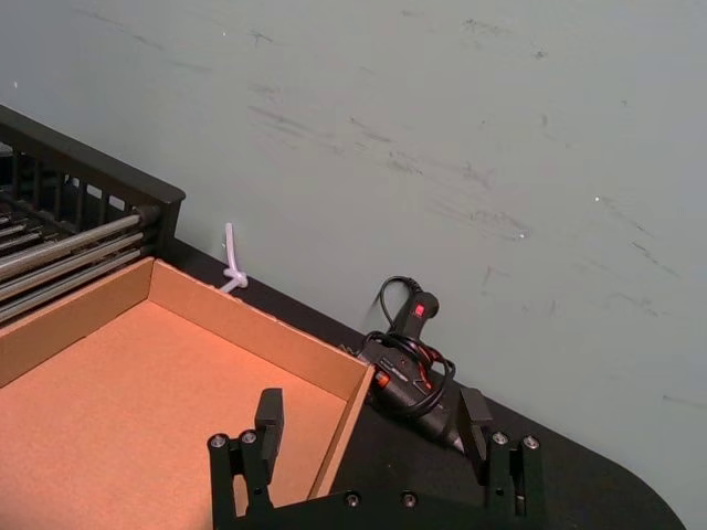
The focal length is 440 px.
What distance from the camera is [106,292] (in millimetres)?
312

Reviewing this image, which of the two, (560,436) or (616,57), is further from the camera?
(560,436)

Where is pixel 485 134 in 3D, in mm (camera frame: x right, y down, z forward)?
(106, -113, 356)

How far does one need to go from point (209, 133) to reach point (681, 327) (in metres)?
0.461

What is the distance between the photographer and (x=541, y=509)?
0.137 metres

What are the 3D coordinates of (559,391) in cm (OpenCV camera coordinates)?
(19.5, 11.5, 41.5)

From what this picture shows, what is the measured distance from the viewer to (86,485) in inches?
8.90

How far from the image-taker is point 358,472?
298 mm

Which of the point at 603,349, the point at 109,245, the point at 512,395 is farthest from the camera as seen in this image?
the point at 512,395

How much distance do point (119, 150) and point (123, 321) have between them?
8.80 inches

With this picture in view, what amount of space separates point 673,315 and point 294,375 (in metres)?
0.321

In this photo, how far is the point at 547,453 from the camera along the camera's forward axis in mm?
386

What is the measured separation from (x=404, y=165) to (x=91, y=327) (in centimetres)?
27.9

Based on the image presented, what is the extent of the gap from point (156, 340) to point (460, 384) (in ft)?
0.924

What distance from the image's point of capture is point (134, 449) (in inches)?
9.91

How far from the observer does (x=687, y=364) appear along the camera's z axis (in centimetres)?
37.2

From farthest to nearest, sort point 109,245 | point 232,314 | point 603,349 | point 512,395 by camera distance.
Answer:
point 512,395
point 603,349
point 232,314
point 109,245

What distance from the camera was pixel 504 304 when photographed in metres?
0.401

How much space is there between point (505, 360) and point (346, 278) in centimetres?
17.4

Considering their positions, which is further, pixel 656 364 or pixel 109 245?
pixel 656 364

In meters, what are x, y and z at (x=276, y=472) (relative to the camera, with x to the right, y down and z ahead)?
(-0.050, 0.127, 0.274)

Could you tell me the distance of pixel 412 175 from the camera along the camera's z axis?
384mm

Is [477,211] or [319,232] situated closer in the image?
[477,211]
